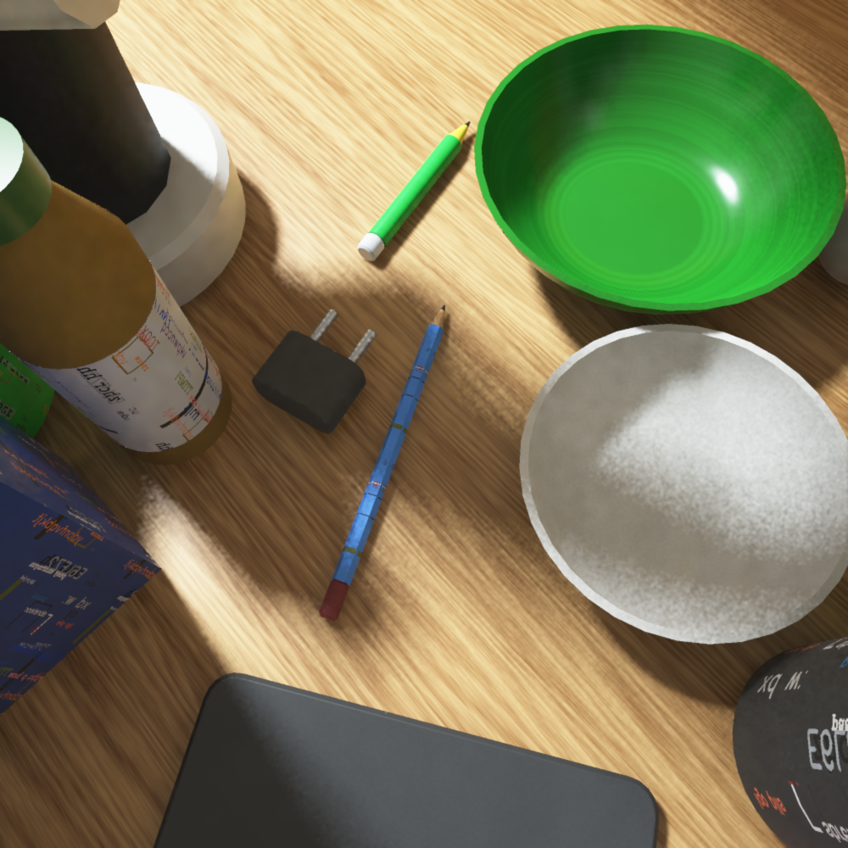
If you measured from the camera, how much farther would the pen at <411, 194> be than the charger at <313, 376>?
4.7 centimetres
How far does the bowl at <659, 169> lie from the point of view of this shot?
33.0 centimetres
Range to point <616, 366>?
27.2 centimetres
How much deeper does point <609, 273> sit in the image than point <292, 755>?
7.4 centimetres
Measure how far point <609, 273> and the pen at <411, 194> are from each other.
9.5 centimetres
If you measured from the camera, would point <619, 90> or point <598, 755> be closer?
point <598, 755>
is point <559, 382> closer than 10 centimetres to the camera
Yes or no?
no
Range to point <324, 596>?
26.3 centimetres
